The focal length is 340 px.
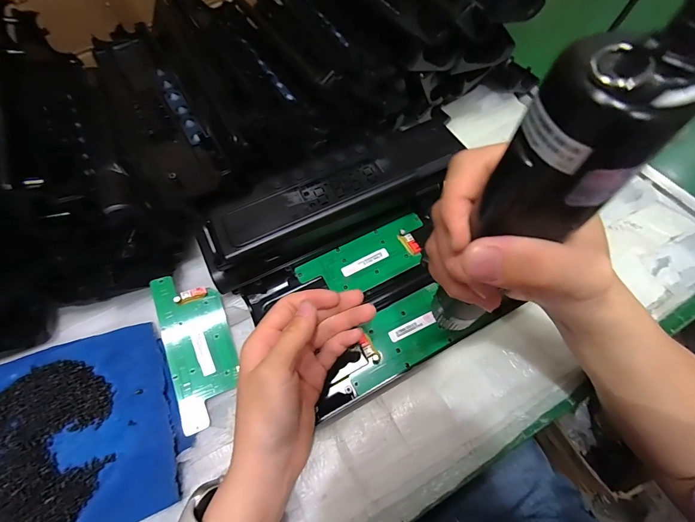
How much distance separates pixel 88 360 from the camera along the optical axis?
307 millimetres

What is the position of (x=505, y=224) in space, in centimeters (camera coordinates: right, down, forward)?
(6.2, -1.4, 13.4)

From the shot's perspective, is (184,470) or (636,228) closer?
(184,470)

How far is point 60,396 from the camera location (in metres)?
0.286

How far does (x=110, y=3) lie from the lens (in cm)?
74.0

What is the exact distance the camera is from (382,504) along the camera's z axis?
0.837 ft

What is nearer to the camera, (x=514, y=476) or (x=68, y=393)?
(x=68, y=393)

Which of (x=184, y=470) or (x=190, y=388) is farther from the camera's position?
(x=190, y=388)

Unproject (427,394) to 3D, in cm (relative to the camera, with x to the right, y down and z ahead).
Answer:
(6.8, 11.2, 28.7)

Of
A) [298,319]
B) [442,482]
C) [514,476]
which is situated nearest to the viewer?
[298,319]

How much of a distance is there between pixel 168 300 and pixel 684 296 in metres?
0.477

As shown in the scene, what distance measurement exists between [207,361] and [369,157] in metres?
0.238

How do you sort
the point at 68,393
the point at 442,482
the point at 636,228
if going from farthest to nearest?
the point at 636,228 → the point at 68,393 → the point at 442,482

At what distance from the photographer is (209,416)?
0.287 metres

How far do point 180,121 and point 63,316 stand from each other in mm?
226

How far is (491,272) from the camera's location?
0.133m

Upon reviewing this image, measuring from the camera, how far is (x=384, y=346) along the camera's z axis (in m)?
0.297

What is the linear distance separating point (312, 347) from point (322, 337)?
0.037 feet

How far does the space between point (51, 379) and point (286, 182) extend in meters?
0.264

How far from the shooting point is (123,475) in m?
0.263

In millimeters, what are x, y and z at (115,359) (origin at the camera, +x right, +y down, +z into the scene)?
(-209, 89, 307)

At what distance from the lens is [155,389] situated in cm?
29.1
